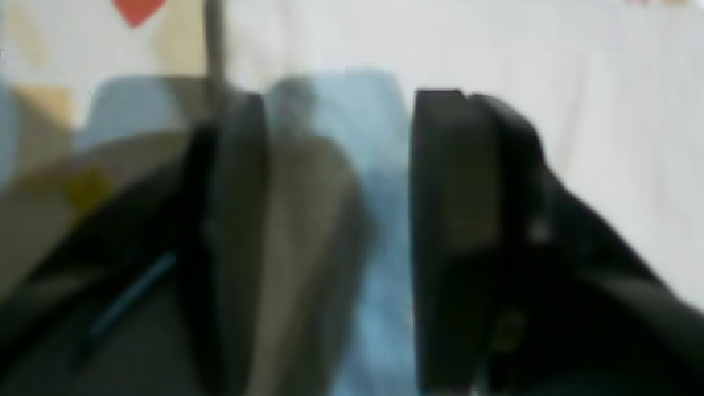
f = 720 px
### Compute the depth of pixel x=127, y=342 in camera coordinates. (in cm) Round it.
8 cm

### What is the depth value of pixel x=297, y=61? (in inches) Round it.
5 in

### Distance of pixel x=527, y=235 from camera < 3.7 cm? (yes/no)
no

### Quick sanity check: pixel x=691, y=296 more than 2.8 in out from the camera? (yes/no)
yes

